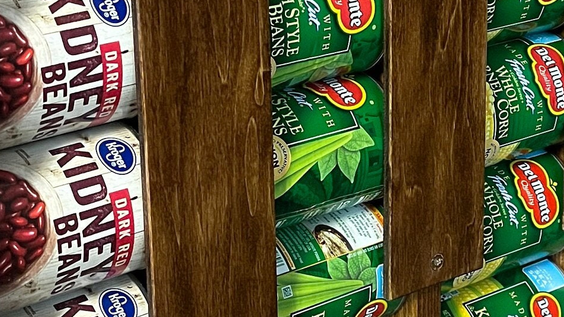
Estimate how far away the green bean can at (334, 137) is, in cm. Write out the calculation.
Edge pixels: (322, 80), (322, 208)
Actual span ≈ 8.0 cm
Apparent span = 208 − 80 = 128 px
Focal length ≈ 1390 px
Distance = focal length × actual span / apparent span = 1390 × 8.0 / 128 = 86.9 cm
